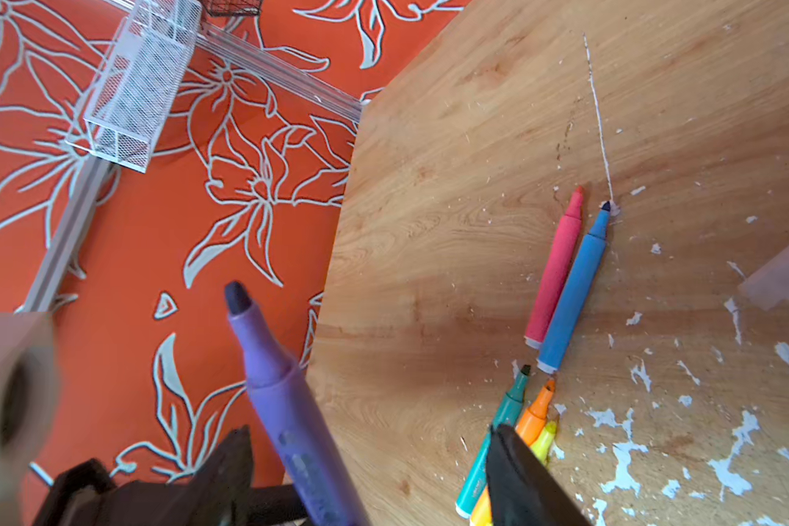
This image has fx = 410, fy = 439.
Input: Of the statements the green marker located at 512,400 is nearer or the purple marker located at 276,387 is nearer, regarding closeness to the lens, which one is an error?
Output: the green marker is nearer
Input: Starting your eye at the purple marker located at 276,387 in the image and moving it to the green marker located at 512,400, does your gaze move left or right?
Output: right
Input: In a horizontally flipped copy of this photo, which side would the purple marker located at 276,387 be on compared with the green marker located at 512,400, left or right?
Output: right
